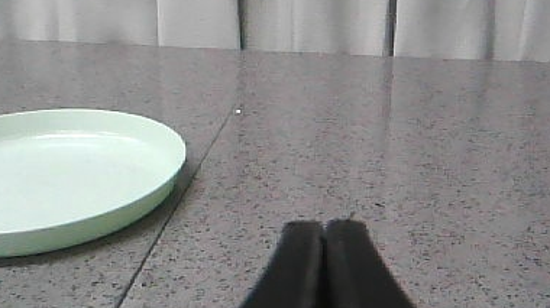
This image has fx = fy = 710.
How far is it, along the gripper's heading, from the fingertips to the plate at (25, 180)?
Around 30.8 centimeters.
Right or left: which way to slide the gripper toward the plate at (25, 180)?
Left.
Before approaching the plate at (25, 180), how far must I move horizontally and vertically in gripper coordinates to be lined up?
18.7 centimeters to the left / 14.6 centimeters down.
